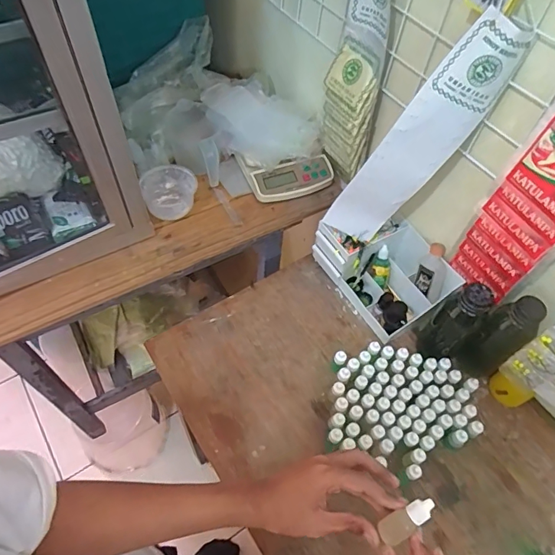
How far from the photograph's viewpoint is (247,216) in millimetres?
793

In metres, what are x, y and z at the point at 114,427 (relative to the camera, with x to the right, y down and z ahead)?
(-0.413, 0.380, 1.121)

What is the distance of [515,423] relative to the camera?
70.2cm

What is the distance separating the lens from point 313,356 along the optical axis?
29.15 inches

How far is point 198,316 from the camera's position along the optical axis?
772 millimetres

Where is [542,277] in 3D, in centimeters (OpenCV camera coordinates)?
(37.1, 0.0, 61.8)

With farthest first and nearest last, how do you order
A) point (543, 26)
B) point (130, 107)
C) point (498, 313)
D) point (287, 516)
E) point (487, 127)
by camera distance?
point (130, 107) > point (498, 313) > point (487, 127) > point (543, 26) > point (287, 516)

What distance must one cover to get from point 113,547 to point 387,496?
10.19 inches

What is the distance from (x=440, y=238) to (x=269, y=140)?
0.35m

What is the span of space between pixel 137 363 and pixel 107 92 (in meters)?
0.73

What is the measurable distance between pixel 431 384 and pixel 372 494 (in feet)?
1.00

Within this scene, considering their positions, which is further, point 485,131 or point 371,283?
point 371,283

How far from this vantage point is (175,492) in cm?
43.2

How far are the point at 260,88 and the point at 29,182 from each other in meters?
0.45

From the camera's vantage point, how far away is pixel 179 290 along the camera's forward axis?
45.39 inches

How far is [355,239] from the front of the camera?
0.77 metres

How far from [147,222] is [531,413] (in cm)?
70.0

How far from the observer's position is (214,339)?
0.74 metres

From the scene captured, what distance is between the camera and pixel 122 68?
906mm

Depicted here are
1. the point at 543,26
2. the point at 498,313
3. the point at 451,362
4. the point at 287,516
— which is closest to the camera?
the point at 287,516

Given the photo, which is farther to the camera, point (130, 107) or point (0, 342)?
point (130, 107)

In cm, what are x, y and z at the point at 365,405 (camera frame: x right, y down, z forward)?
(13.1, 19.2, 65.9)

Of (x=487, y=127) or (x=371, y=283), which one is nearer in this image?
(x=487, y=127)
